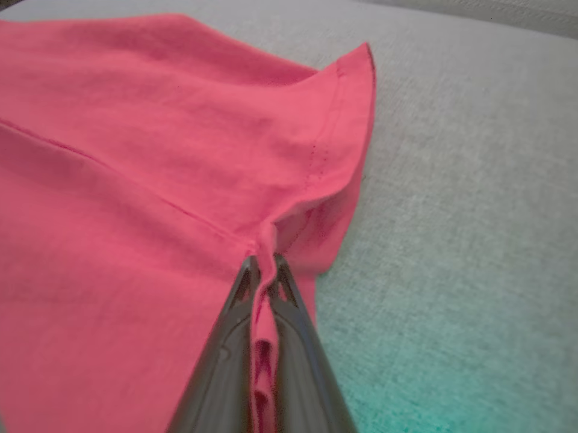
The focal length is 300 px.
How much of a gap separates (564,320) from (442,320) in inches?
1.55

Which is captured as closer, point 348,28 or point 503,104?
point 503,104

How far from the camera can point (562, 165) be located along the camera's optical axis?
14.0cm

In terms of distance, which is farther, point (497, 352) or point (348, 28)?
point (348, 28)

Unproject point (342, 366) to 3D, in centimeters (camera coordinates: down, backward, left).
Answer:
(4.9, -9.4, -1.8)

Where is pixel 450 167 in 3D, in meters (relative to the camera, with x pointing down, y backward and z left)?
(-0.022, -0.141, -0.072)

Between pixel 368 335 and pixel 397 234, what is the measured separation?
1.67 inches

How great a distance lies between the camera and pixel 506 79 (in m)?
0.188

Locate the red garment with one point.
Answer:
[115, 168]

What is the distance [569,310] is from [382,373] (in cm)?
6.7

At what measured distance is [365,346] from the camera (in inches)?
3.86

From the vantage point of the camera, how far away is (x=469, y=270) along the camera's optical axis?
0.366 ft

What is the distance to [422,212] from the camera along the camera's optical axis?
0.418 ft

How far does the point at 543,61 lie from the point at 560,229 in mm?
148

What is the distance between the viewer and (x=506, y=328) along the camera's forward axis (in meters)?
0.100

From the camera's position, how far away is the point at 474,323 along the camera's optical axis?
0.101 m

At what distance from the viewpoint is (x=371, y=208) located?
0.424ft
